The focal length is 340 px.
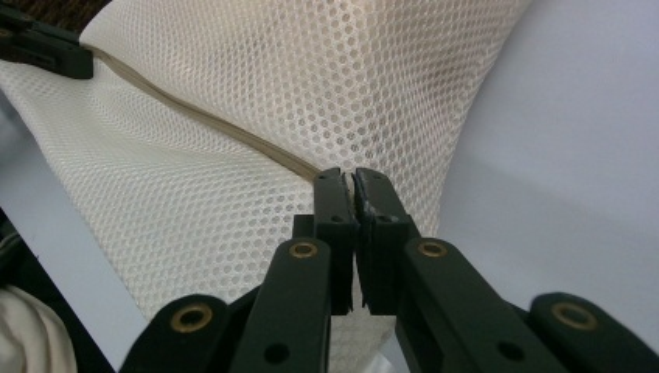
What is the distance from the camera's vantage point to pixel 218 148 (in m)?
0.182

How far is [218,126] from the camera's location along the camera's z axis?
0.603 feet

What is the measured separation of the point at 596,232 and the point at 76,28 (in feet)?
1.485

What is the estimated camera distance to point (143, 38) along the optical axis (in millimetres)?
226

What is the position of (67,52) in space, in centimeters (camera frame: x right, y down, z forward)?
(-20.2, -10.4, 25.9)

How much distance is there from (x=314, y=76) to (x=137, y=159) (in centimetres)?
12.0

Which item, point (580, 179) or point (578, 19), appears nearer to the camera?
point (580, 179)

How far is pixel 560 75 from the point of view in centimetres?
16.5

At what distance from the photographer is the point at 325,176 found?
0.110 metres

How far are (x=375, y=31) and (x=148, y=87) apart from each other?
0.563ft

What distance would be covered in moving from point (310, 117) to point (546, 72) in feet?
0.411

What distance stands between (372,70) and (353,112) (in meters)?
0.017

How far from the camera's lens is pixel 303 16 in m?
0.141

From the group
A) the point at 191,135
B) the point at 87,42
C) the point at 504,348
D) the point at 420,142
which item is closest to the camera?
the point at 504,348

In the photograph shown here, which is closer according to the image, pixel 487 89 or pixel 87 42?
pixel 487 89

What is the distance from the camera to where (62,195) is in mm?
275

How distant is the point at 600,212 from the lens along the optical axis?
140 mm

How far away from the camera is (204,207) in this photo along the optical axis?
14.9 cm

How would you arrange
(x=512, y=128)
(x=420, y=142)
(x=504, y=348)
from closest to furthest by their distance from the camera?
(x=504, y=348) < (x=420, y=142) < (x=512, y=128)

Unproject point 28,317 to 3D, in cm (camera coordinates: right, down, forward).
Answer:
(-26.4, 11.6, 29.6)

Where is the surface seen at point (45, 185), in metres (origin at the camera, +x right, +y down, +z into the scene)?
(-0.243, 0.000, 0.288)

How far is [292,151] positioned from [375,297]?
7.6cm

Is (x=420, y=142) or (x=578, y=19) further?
(x=578, y=19)
